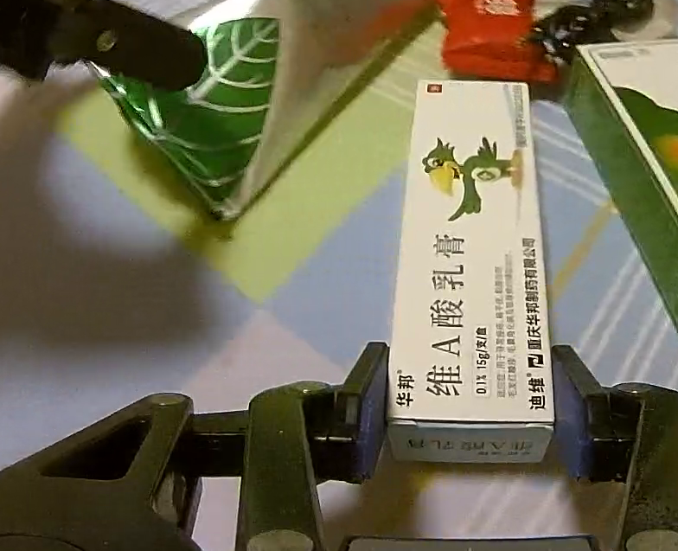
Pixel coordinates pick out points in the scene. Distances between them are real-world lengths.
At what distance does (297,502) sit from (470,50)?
0.201 metres

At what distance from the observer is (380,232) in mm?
206

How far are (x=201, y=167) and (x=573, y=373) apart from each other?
13.3 centimetres

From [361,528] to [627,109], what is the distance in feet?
0.489

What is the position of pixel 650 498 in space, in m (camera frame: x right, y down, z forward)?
(0.034, 0.026, 0.064)

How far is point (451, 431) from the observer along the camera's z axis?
0.419ft

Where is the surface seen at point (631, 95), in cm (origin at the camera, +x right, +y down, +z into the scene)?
(9.5, -5.8, 19.1)

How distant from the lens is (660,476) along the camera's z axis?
0.068m

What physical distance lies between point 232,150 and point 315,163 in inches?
1.35

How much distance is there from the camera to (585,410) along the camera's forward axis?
0.098 m

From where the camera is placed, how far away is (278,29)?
0.212 meters

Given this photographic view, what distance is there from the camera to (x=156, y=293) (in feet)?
0.663

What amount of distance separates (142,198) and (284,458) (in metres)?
0.166

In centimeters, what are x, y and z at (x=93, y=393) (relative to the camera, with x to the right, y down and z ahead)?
(-7.5, 3.6, 18.4)

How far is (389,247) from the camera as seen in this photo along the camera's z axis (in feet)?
0.665

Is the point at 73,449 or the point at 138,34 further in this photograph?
the point at 138,34

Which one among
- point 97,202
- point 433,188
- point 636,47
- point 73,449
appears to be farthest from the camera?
point 97,202

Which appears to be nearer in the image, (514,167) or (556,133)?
(514,167)

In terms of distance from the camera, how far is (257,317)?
194mm

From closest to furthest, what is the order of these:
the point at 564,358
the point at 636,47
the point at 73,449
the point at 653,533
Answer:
the point at 653,533 → the point at 73,449 → the point at 564,358 → the point at 636,47

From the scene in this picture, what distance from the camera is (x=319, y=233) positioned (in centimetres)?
20.9

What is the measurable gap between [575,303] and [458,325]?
0.062 meters

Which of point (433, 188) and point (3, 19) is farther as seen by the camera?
point (433, 188)
